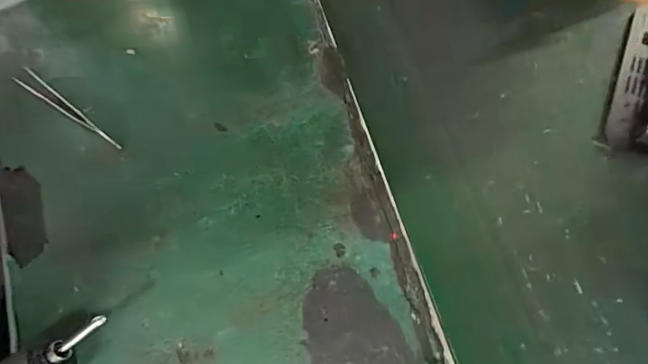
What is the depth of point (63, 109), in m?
0.360
